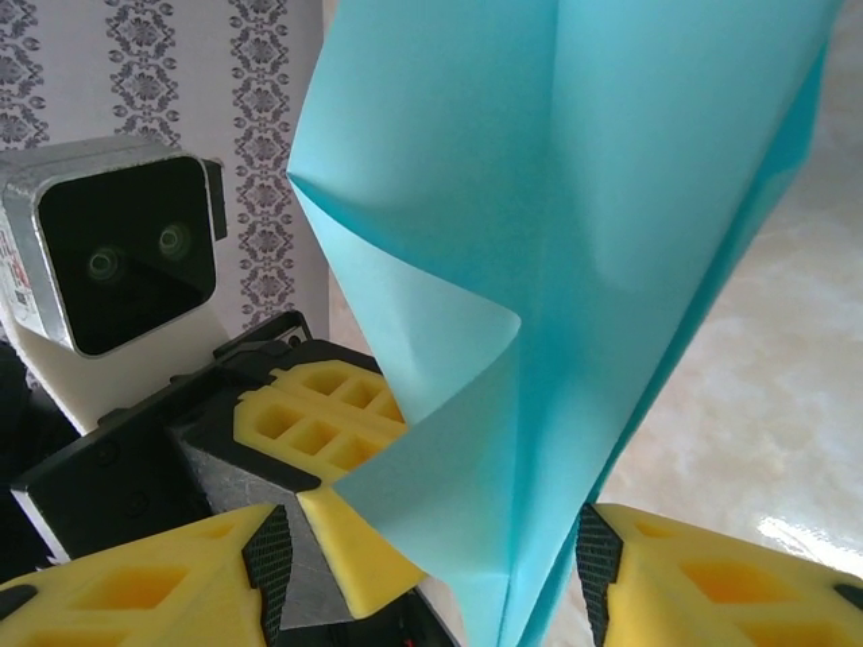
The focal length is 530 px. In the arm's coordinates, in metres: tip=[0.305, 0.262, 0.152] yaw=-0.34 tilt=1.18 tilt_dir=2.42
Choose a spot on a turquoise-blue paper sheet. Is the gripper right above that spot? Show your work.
Turquoise-blue paper sheet: at (537, 182)
Where the gripper would land: (489, 517)
Offset right in the picture ~ 0.011 m
Offset up in the picture ~ 0.059 m
Picture right, in the arm's axes = (cos(yaw), sin(yaw)) = (cos(-0.34), sin(-0.34)) = (0.943, -0.333)
Picture up, in the arm's axes = (-sin(yaw), cos(yaw)) = (0.333, 0.943)
Move = offset right * picture right + offset up * picture up = 0.011 * (0.943, -0.333) + 0.059 * (0.333, 0.943) = (0.030, 0.052) m
Goal = tip + move = (0.305, 0.262) + (0.030, 0.052) = (0.335, 0.314) m
Length of the move = sqrt(0.030**2 + 0.052**2) = 0.060 m
Lined up (within 0.02 m)? 0.060 >= 0.02, so no
